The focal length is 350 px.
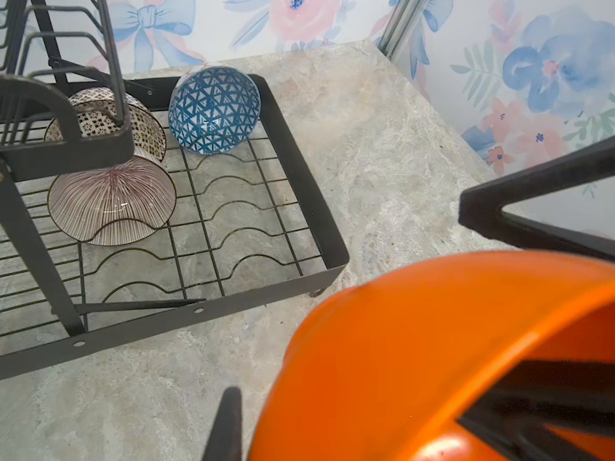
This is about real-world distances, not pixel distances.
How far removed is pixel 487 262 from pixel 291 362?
4.3cm

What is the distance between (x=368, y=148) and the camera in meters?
0.567

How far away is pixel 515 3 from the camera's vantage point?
1.904ft

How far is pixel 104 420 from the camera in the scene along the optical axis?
0.956 ft

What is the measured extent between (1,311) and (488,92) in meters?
0.762

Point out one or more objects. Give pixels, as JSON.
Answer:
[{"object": "black-and-white bowl", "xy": [105, 123]}]

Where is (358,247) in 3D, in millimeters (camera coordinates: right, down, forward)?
(62, 19, 466)

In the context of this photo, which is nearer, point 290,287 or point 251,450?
point 251,450

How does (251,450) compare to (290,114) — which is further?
(290,114)

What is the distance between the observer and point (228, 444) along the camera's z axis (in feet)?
0.241

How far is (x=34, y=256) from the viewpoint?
16.5 cm

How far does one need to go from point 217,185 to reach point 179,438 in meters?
0.254

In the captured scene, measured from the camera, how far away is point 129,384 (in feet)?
1.015

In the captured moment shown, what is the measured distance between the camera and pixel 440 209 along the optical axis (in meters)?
0.544

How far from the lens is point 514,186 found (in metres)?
0.148

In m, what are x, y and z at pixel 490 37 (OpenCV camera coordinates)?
(0.307, -0.310, 0.626)

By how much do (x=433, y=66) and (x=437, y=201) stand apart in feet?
1.056

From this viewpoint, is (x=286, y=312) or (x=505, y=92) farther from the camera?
(x=505, y=92)
